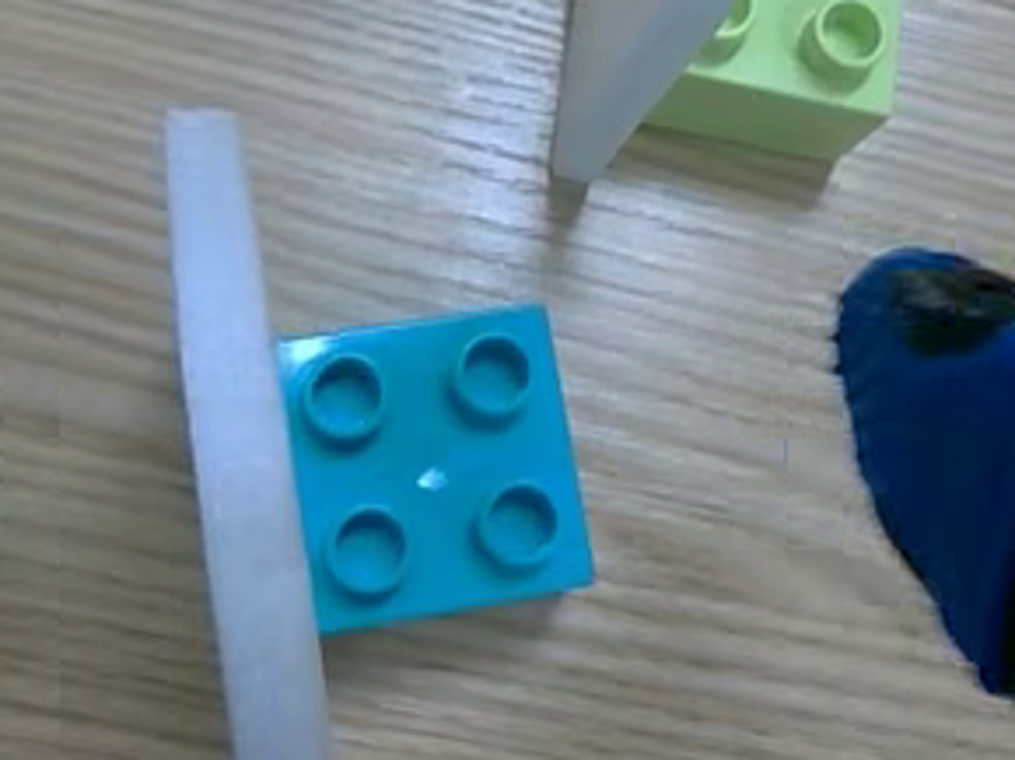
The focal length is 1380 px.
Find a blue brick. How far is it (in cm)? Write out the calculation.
Location: (442, 506)
Opposite edges: (413, 324), (457, 608)
Apparent span = sqrt((457 - 413)^2 + (608 - 324)^2) = 287 px
Actual span ≈ 3.2 cm
Distance = focal length * actual span / apparent span = 1380 * 3.2 / 287 = 15.4 cm
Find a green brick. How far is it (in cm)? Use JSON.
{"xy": [799, 68], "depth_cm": 17.2}
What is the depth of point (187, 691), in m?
0.17
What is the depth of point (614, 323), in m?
0.18
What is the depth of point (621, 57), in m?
0.14
